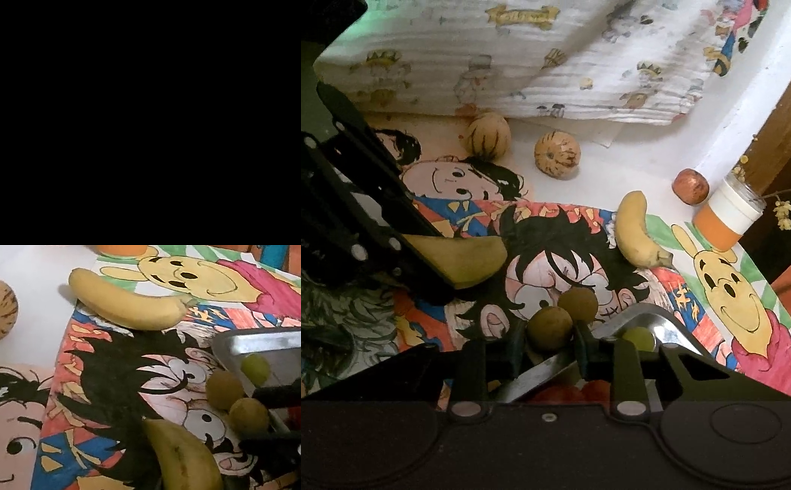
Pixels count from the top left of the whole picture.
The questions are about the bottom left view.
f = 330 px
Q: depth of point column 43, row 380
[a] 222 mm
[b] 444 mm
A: [a] 222 mm
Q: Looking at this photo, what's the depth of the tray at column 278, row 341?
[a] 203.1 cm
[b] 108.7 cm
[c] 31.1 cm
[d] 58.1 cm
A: [c] 31.1 cm
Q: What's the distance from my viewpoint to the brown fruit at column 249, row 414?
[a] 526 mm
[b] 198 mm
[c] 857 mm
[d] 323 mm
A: [b] 198 mm
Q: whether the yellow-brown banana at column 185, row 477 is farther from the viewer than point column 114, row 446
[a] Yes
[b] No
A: [b] No
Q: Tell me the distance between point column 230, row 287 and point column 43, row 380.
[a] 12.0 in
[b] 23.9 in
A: [a] 12.0 in
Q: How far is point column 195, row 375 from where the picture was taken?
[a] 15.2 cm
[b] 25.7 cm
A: [b] 25.7 cm
